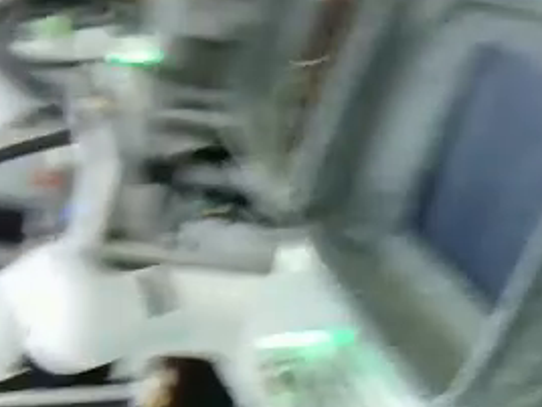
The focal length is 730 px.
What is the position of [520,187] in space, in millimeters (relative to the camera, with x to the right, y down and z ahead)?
(170, -12, 483)

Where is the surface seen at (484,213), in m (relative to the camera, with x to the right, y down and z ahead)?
(0.153, 0.007, 0.514)

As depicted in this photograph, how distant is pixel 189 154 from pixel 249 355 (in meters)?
1.666

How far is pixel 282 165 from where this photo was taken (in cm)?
76.0

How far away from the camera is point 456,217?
1.785ft

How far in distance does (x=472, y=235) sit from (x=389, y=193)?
0.319ft

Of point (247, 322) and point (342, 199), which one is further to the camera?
point (247, 322)

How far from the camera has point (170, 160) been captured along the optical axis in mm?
2525

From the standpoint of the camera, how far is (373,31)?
1.829ft

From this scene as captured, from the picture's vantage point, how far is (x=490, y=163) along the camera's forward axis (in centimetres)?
51.8

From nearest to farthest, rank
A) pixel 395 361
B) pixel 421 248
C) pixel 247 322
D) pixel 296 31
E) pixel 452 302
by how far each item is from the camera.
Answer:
pixel 395 361 → pixel 452 302 → pixel 421 248 → pixel 296 31 → pixel 247 322

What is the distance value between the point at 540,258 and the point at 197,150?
7.554ft

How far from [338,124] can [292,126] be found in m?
0.239

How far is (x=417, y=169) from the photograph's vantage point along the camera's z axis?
58.6 centimetres

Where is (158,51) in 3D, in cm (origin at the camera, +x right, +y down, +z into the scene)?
(-38.5, -50.3, 241.6)

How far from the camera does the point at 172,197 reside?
2592mm

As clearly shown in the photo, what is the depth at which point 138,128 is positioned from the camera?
2504 mm

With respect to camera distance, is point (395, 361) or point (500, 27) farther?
point (500, 27)

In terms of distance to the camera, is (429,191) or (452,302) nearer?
(452,302)

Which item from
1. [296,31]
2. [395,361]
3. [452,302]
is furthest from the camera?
[296,31]

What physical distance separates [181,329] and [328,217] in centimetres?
37.6

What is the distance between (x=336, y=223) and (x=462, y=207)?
0.109 meters

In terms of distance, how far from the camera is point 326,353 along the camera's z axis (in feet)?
3.139
